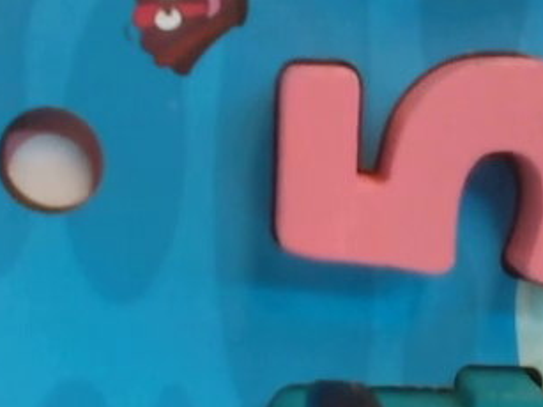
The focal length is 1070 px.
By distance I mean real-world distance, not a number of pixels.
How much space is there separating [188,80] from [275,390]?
0.127 feet

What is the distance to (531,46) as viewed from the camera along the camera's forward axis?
0.124 m

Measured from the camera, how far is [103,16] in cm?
12.2

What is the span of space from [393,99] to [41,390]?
0.054 meters

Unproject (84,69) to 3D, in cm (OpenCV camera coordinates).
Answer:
(-2.1, -1.5, 12.3)

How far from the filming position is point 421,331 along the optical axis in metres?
0.129

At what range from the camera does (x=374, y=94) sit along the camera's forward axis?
124 mm

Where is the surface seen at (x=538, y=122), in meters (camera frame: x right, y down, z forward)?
(0.029, -0.009, 0.119)

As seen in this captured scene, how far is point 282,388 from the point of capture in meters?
0.130

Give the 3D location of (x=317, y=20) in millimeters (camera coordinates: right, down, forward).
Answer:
(5, -21, 123)

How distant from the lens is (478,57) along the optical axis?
4.80 inches

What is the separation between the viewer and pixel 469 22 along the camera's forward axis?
0.405ft

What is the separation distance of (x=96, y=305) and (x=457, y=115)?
47 millimetres

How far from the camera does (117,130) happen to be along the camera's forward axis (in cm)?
12.4

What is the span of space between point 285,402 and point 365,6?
0.155 feet

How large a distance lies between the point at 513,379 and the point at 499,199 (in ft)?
0.071

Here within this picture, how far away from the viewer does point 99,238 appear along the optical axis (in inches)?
4.97
